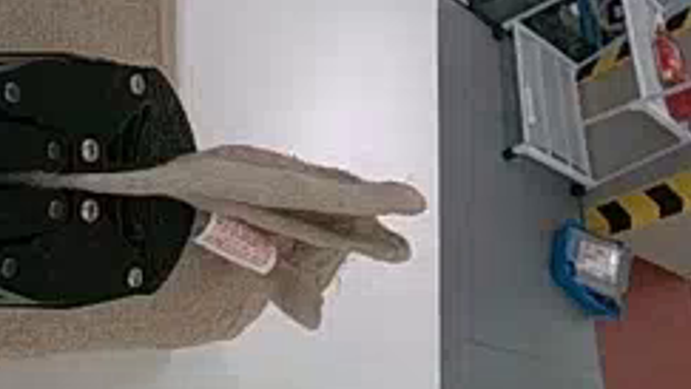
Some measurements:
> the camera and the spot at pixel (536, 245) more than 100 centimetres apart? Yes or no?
Yes.
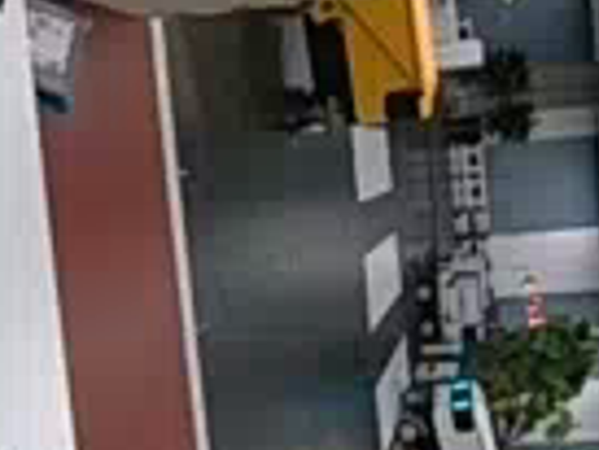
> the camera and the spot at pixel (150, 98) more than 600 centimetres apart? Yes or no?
No.
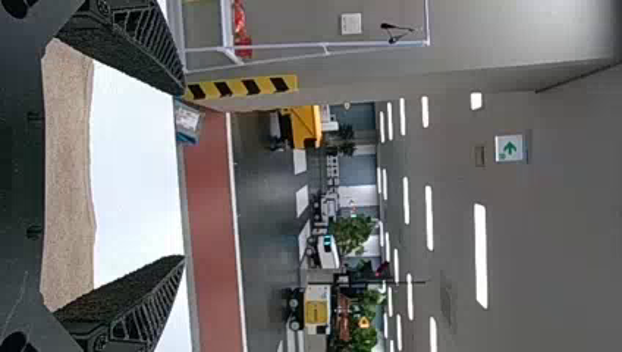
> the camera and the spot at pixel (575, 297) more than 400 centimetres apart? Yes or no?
No.
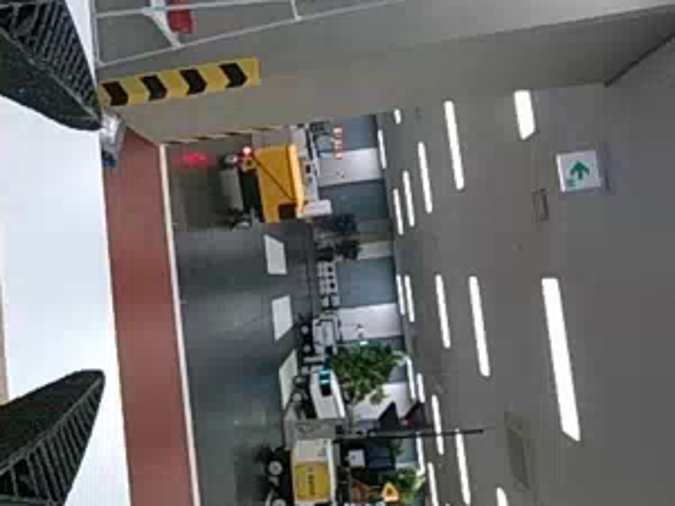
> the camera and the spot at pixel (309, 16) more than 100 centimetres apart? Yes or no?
Yes.
